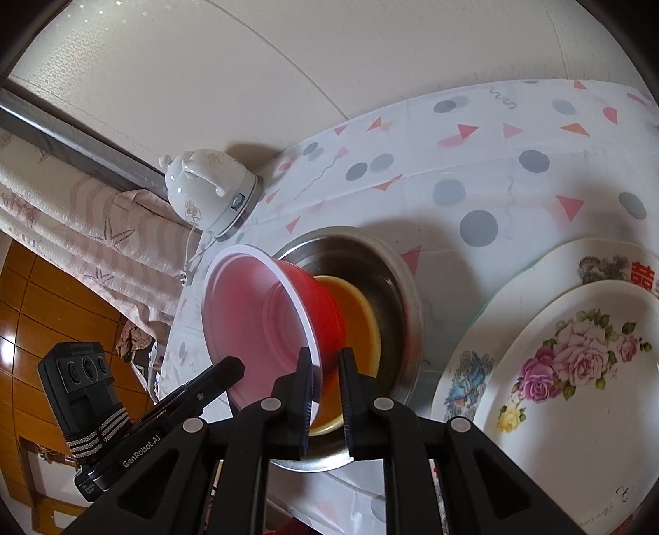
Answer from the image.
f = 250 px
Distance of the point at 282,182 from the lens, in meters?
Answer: Roughly 0.372 m
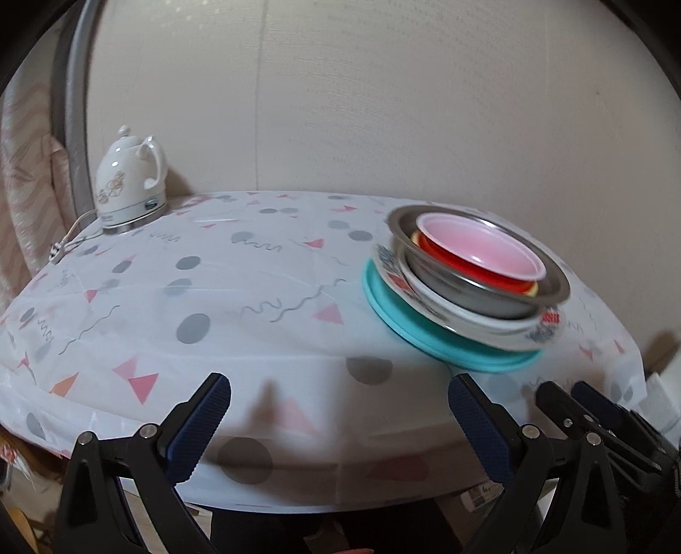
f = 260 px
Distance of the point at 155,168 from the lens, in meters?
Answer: Roughly 0.332 m
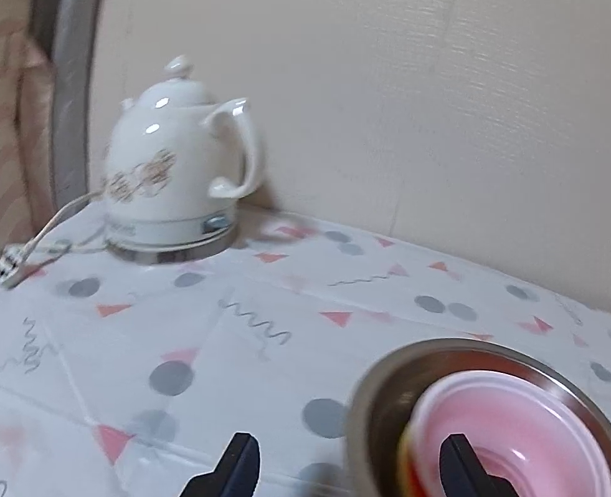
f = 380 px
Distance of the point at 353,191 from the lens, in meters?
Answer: Roughly 0.469 m
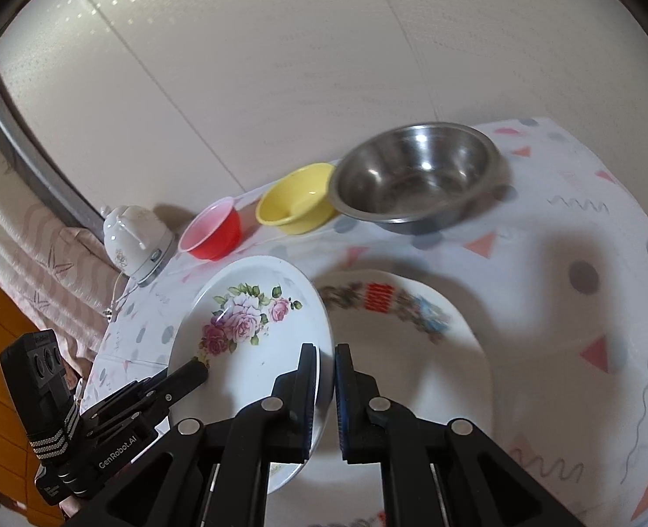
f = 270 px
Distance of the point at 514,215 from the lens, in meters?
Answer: Roughly 0.202 m
